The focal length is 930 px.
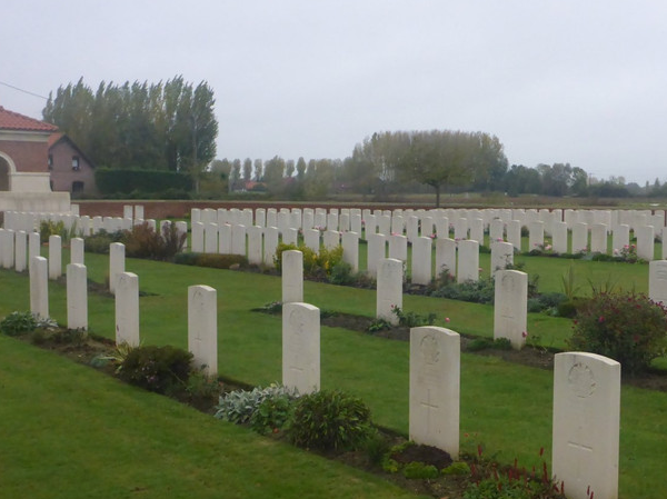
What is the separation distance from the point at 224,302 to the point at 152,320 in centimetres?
202

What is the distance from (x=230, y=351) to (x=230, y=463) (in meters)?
4.11

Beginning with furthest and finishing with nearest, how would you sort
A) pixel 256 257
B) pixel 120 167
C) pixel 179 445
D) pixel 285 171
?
pixel 285 171 → pixel 120 167 → pixel 256 257 → pixel 179 445

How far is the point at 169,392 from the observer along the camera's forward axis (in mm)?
9069

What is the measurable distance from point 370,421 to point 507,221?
1880cm

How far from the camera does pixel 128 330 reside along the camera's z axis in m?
10.7

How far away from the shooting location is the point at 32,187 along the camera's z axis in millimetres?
45288

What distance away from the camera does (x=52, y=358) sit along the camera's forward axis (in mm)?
10785

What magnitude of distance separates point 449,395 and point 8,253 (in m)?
16.0

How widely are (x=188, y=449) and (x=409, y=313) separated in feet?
18.6

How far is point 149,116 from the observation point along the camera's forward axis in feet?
199

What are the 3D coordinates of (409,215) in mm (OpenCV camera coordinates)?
(2330, -1049, 28255)

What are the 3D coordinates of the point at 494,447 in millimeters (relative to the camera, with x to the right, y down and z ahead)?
(1216, 1497, 6965)

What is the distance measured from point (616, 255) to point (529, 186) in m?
44.1

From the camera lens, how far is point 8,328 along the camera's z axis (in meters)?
12.5

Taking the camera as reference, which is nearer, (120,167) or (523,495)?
(523,495)

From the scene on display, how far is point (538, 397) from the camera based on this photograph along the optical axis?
8.50m

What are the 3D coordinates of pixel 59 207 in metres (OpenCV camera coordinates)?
(-10.47, -1.62, 36.37)

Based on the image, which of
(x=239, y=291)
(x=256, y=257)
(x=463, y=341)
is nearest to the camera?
(x=463, y=341)

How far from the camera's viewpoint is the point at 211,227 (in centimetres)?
2258

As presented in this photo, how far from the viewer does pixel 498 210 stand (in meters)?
35.8

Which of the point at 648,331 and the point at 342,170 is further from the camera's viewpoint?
the point at 342,170

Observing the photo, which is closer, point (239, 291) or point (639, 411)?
point (639, 411)
